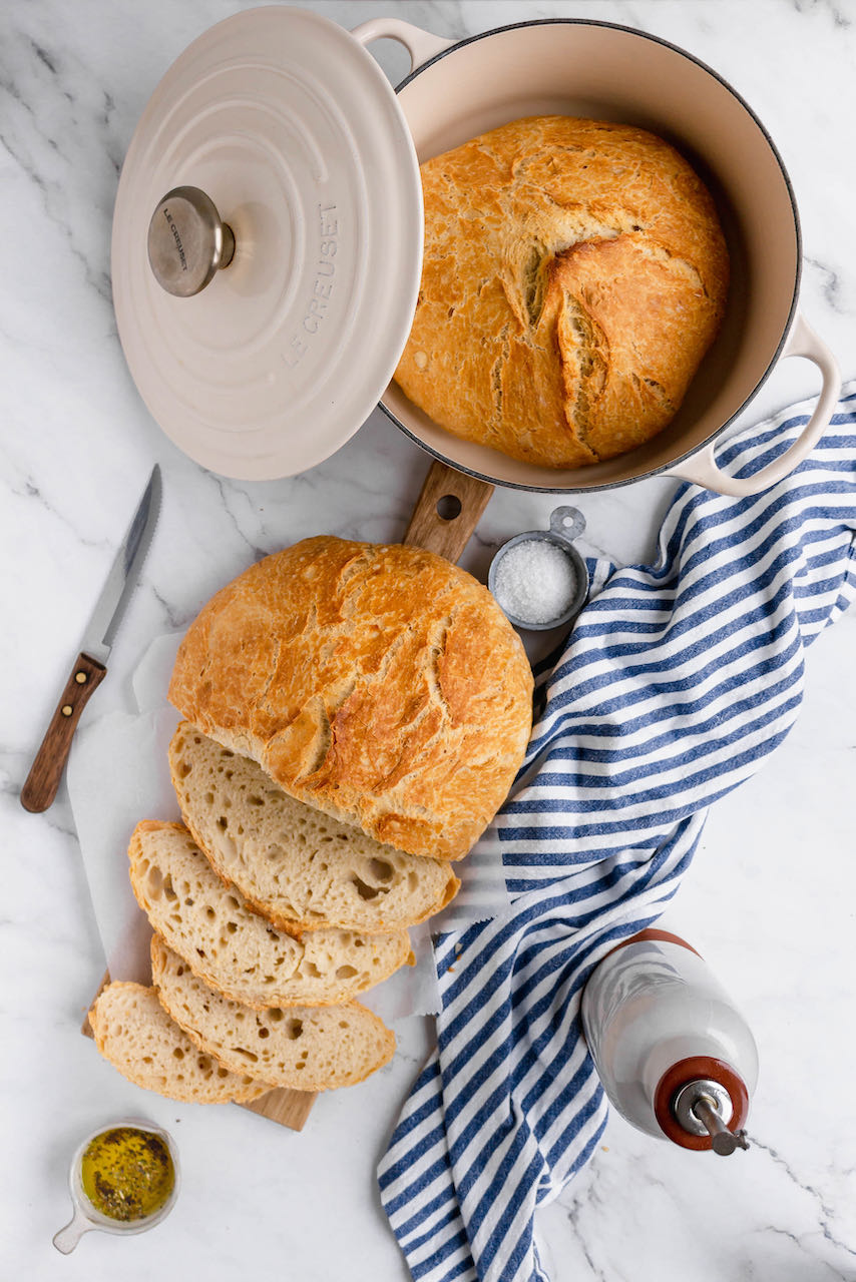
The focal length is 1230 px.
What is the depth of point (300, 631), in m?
0.68
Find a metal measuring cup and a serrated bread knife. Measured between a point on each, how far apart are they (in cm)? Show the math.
Metal measuring cup: pixel (563, 540), depth ≈ 74.3 cm
Serrated bread knife: pixel (92, 651), depth ≈ 77.3 cm
Offset in the image plane ≈ 30.1 cm
Depth offset = 77.3 - 74.3 = 3.0 cm
Straight-line distance = √(offset in the image plane² + depth offset²) = √(30.1² + 3.0²) = 30.2 cm
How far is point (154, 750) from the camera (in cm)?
78.0
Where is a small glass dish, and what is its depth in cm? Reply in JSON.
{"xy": [91, 1212], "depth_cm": 76.1}
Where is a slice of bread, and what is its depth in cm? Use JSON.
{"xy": [298, 847], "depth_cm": 72.5}
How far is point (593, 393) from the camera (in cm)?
63.1
